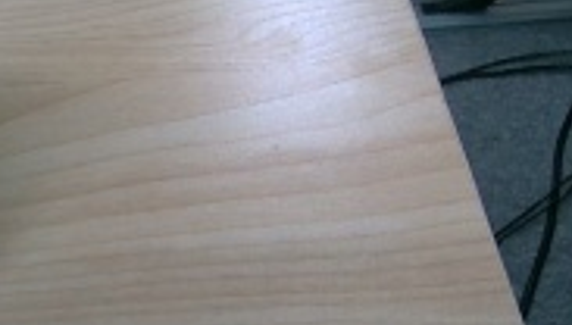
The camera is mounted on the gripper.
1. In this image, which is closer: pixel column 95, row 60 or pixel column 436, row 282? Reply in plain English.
In the comparison between pixel column 95, row 60 and pixel column 436, row 282, the closer to the camera is pixel column 436, row 282.
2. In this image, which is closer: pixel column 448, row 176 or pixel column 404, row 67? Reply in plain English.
In the comparison between pixel column 448, row 176 and pixel column 404, row 67, the closer to the camera is pixel column 448, row 176.
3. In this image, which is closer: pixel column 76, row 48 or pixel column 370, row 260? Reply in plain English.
In the comparison between pixel column 76, row 48 and pixel column 370, row 260, the closer to the camera is pixel column 370, row 260.
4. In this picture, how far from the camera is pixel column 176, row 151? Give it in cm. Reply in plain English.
In this image, the depth of pixel column 176, row 151 is roughly 17.5 cm.
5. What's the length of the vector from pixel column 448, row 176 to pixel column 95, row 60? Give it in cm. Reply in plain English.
Straight-line distance, pixel column 448, row 176 to pixel column 95, row 60: 10.9 cm.
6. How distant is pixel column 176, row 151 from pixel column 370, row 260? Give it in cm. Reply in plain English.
The straight-line distance between pixel column 370, row 260 and pixel column 176, row 151 is 5.9 cm.
